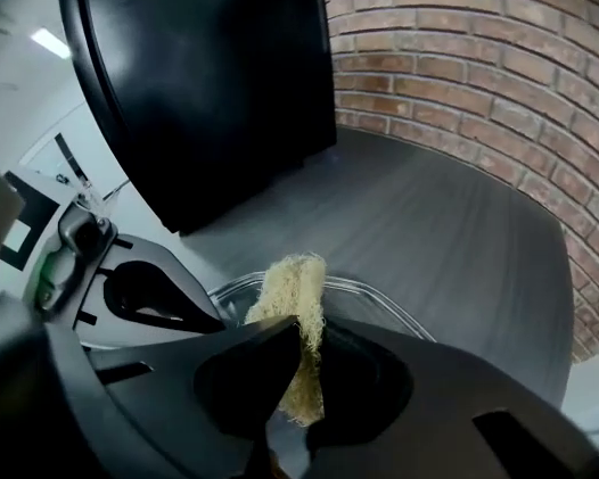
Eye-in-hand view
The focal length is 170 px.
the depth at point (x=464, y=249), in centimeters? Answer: Looks like 16.7 cm.
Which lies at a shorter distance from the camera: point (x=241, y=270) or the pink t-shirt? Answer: This photo doesn't show any pink t-shirt.
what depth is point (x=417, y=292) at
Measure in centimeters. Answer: I'd estimate 15.1 cm.
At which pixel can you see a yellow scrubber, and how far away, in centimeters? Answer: (x=293, y=295), 11.7 cm
